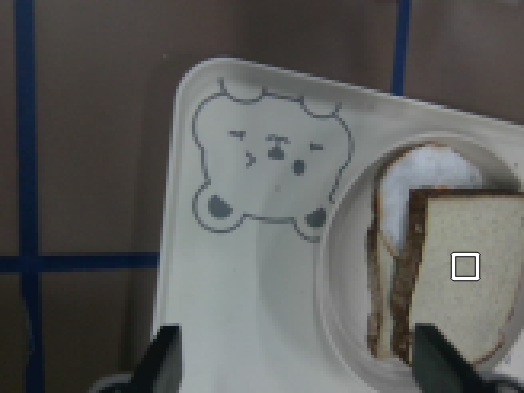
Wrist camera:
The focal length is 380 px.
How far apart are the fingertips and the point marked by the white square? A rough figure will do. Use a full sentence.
The separation between the fingertips and the point marked by the white square measures 6 in.

